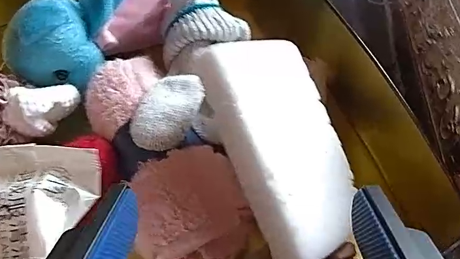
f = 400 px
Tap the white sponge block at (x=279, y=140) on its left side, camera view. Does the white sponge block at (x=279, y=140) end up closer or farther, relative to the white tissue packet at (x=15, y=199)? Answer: farther
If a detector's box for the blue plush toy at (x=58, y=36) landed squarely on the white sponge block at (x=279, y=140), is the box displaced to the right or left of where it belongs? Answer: right
